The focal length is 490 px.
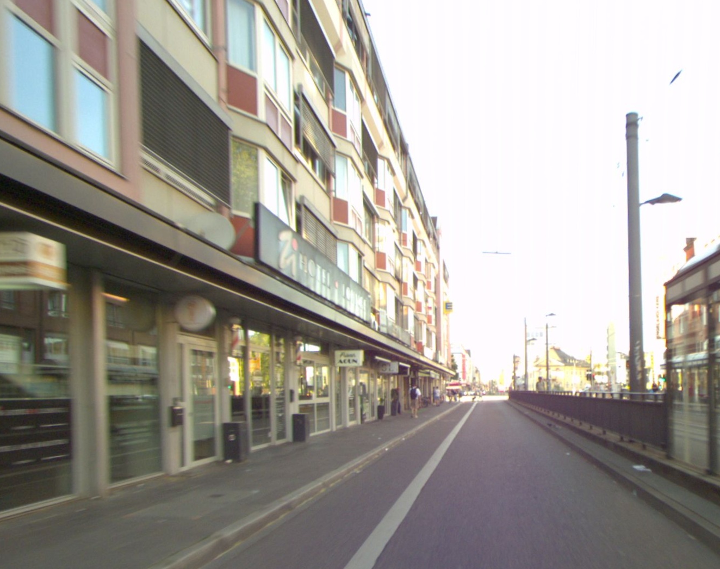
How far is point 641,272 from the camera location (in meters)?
8.41

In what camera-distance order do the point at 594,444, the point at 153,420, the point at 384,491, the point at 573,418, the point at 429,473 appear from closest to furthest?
the point at 384,491
the point at 153,420
the point at 429,473
the point at 594,444
the point at 573,418

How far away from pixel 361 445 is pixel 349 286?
4.83 meters

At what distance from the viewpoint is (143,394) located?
8.73m

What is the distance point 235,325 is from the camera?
34.6ft

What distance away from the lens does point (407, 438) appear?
51.5ft

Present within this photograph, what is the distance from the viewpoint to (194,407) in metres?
9.67

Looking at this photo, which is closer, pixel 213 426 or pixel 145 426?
pixel 145 426

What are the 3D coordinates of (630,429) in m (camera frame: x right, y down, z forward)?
(4.73, 2.43, 7.63)

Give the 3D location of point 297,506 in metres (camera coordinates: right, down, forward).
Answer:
(-0.86, 3.05, 6.82)

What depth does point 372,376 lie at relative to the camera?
22336 millimetres

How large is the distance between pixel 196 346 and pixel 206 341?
0.50 meters

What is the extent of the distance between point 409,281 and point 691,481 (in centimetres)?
2667

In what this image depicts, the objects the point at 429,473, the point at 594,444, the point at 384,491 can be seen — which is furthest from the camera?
the point at 594,444

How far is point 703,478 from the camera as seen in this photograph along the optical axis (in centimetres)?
482

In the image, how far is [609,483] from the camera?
21.7 feet

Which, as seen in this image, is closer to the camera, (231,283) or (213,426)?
(231,283)

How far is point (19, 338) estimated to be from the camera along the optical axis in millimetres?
9377

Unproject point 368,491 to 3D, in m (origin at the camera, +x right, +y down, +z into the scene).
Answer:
(0.13, 3.37, 7.93)

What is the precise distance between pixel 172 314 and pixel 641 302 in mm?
7980

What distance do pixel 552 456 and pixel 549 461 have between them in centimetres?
69

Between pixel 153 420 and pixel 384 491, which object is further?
pixel 153 420

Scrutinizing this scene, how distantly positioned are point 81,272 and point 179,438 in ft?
10.6
